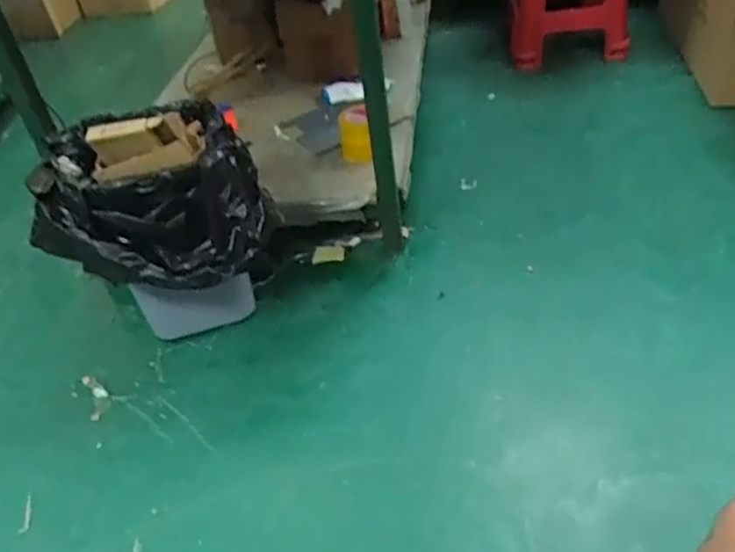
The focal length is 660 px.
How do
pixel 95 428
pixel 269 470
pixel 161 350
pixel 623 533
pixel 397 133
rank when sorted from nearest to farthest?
pixel 623 533, pixel 269 470, pixel 95 428, pixel 161 350, pixel 397 133

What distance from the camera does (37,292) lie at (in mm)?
1508

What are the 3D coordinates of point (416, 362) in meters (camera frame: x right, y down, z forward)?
(0.091, 0.160, 1.217)

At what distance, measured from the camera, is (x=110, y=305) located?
1.492 metres

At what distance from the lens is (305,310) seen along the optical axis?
1.362 m

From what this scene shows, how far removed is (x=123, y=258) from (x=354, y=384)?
0.455m

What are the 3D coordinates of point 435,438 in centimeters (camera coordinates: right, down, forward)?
(10.9, 26.2, 106.7)

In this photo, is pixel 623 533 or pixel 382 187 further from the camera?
pixel 382 187

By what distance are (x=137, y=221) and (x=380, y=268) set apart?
0.533 metres

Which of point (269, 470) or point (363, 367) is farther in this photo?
point (363, 367)

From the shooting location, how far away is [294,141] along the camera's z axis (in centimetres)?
172.2

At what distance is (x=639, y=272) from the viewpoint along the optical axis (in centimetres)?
132.2

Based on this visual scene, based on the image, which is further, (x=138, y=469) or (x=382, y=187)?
(x=382, y=187)

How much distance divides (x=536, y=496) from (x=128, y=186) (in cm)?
82.1

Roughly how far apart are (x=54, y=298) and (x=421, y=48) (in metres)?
1.374

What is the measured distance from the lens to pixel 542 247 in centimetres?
140.5

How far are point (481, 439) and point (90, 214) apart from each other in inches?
29.69

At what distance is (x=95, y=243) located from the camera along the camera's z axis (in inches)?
43.99

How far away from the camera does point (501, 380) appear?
46.25 inches

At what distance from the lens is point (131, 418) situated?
1.208 metres

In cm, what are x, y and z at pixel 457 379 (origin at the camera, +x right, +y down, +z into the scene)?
(15.7, 18.1, 115.6)

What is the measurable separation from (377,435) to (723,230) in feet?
2.683

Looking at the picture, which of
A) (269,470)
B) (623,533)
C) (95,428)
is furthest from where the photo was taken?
(95,428)
